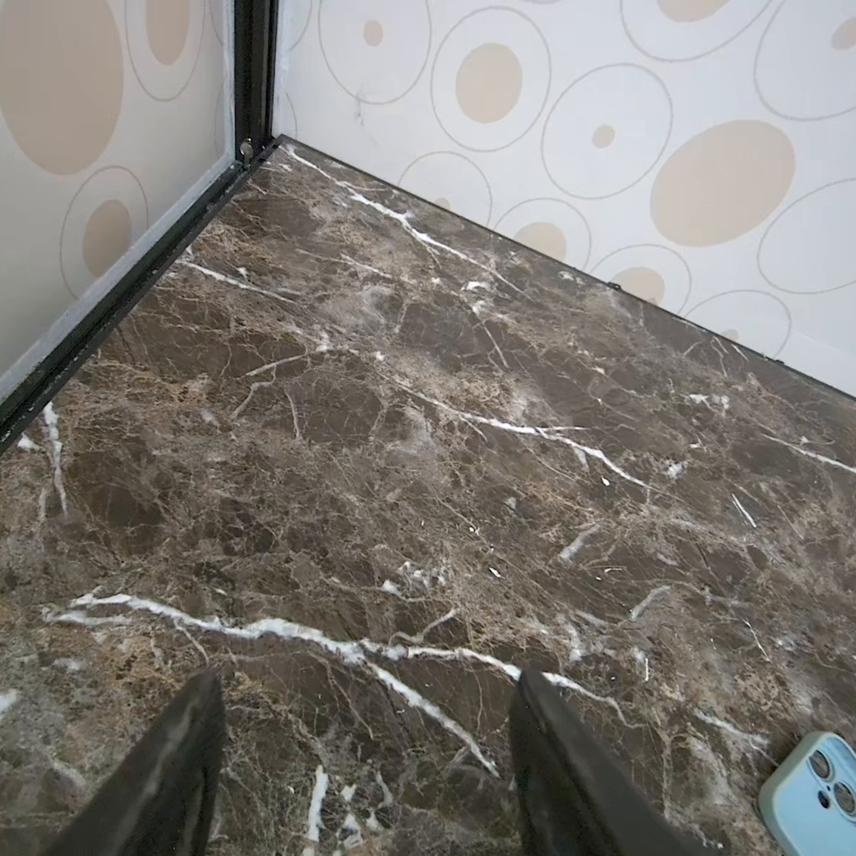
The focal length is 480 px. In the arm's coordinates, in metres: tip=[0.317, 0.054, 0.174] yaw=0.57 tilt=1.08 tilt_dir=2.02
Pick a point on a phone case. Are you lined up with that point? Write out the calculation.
Phone case: at (820, 818)
Where the gripper would land if lowered straight down: (281, 748)
Gap right in the image: about 0.300 m
Gap up in the image: about -0.031 m
Image right, in the arm's axes = (cos(yaw), sin(yaw)) = (cos(0.57), sin(0.57)) = (0.842, 0.540)
Image up, in the arm's axes = (-sin(yaw), cos(yaw)) = (-0.540, 0.842)
Move = gap right * image right + gap up * image up = 0.300 * (0.842, 0.540) + (-0.031) * (-0.540, 0.842) = (0.269, 0.136) m
Target = tip + move = (0.317, 0.054) + (0.269, 0.136) = (0.586, 0.190) m
Length of the move = sqrt(0.269^2 + 0.136^2) = 0.301 m
Lined up (within 0.02 m)? 0.301 >= 0.02, so no
